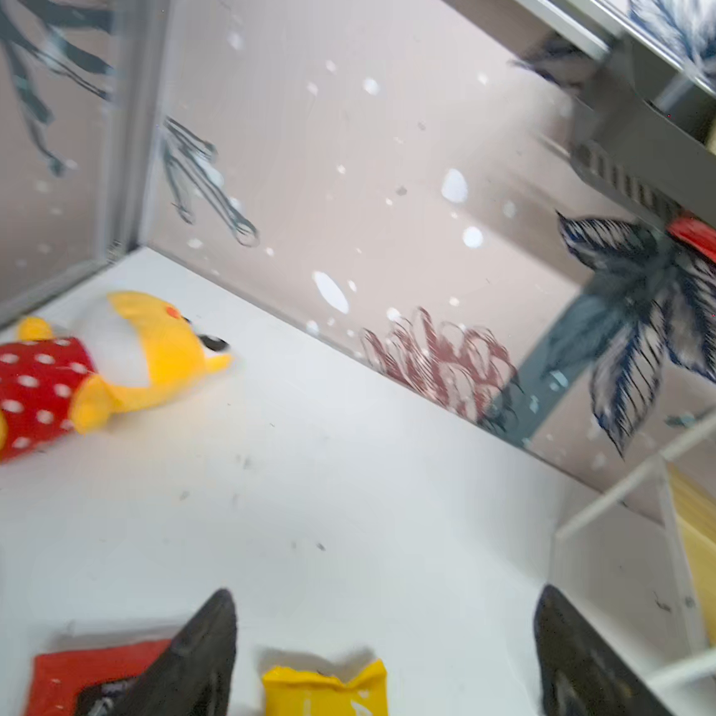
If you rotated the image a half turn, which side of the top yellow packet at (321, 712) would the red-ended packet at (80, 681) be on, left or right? Right
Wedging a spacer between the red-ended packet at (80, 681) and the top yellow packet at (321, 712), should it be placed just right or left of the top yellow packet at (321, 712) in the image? Left
